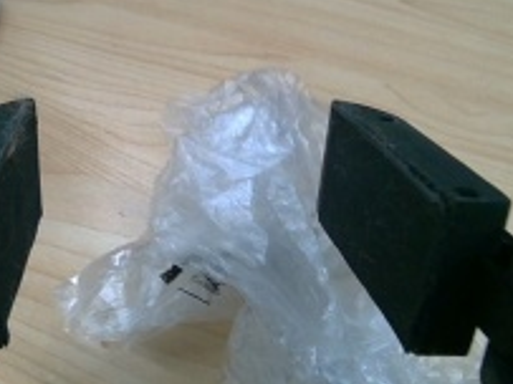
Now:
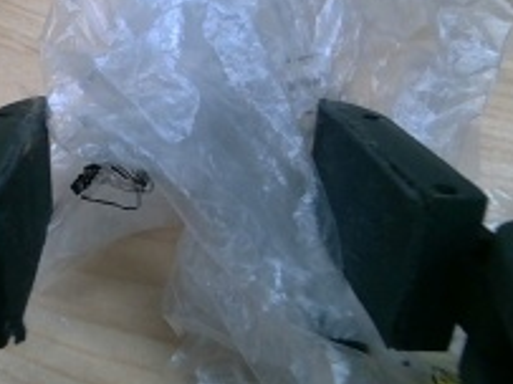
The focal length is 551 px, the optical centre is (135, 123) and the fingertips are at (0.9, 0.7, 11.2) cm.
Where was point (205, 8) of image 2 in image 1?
[268, 180]
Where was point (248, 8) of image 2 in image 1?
[294, 183]
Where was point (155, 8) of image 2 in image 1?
[235, 176]
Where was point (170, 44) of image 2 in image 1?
[246, 201]
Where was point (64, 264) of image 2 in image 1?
[154, 333]
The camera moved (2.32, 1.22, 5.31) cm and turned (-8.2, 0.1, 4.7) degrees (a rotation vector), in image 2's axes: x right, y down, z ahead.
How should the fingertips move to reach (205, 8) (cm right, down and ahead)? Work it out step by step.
In image 1: (268, 180)
Lens distortion: small
Corrected for the turn = (268, 180) rotated by (8.2, -0.1, -4.7) degrees = (268, 90)
Disparity in y = 90 - 8 = 82 px
Pixels from centre = 90 - 123 = -33 px
Depth = (focal length * move down - pixels from centre * move ahead) / disparity = (551 * 1.22 - (-33) * 5.31) / 82 = (672.22 - (-175.23)) / 82 = 847.45 / 82 = 10.3 cm
Right of the camera = (x - centre x) * depth / focal length = (205 - 135) * 10.3 / 551 = 1.3 cm
Down from the camera = (y - centre y) * depth / focal length = (8 - 123) * 10.3 / 551 = -2.1 cm
Offset = (right, down, depth) - fingertips = (1.3, -2.1, 10.3) - (0.9, 0.7, 11.2) = (0.4, -2.8, -0.9) cm
Between the fingers? no
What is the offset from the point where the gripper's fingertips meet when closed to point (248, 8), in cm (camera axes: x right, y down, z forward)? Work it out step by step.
In image 1: (294, 183)
Lens distortion: small
Corrected for the turn = (294, 183) rotated by (8.2, -0.1, -4.7) degrees = (294, 91)
Disparity in y = 91 - 8 = 83 px
Pixels from centre = 91 - 123 = -32 px
Depth = (focal length * move down - pixels from centre * move ahead) / disparity = (551 * 1.22 - (-32) * 5.31) / 83 = (672.22 - (-169.92)) / 83 = 842.14 / 83 = 10.1 cm
Right of the camera = (x - centre x) * depth / focal length = (248 - 135) * 10.1 / 551 = 2.1 cm
Down from the camera = (y - centre y) * depth / focal length = (8 - 123) * 10.1 / 551 = -2.1 cm
Offset = (right, down, depth) - fingertips = (2.1, -2.1, 10.1) - (0.9, 0.7, 11.2) = (1.2, -2.8, -1.1) cm
Between the fingers? no
